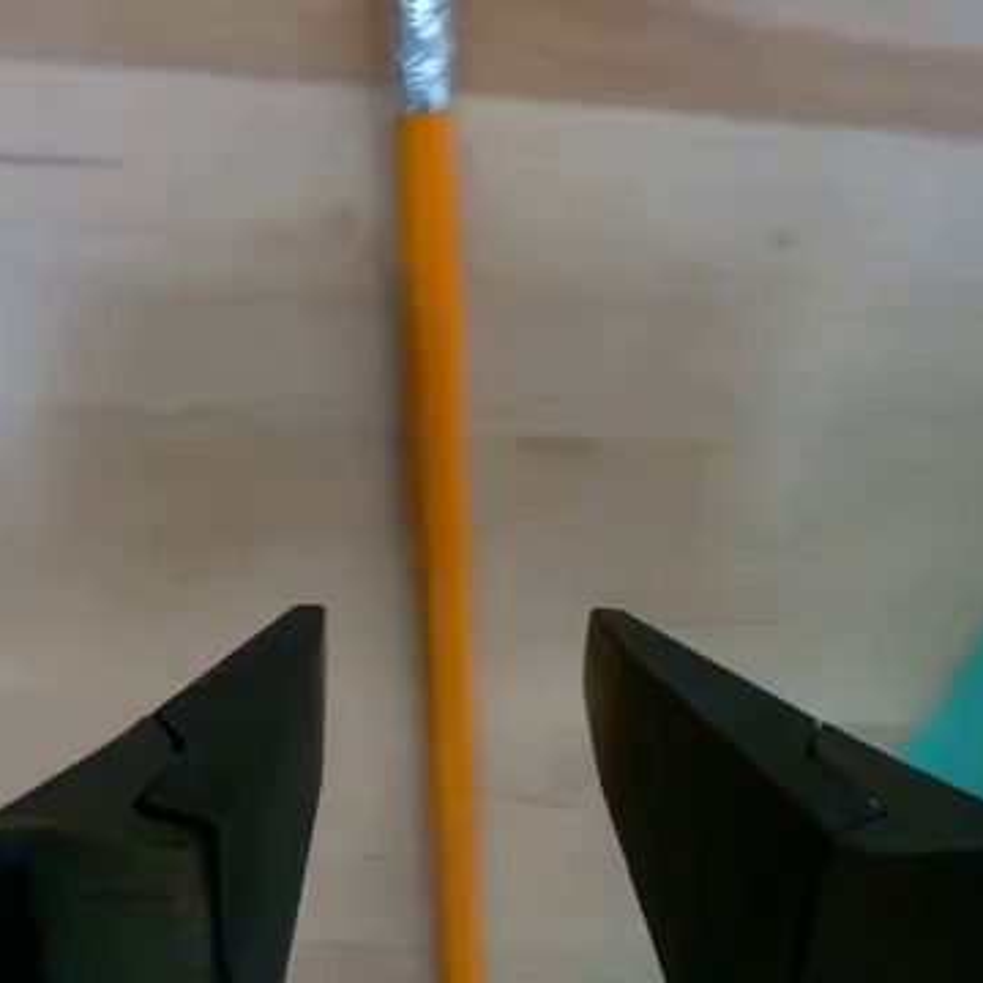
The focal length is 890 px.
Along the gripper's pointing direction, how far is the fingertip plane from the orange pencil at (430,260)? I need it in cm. 2.3
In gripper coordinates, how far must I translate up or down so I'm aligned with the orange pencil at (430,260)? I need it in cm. 4.5 up
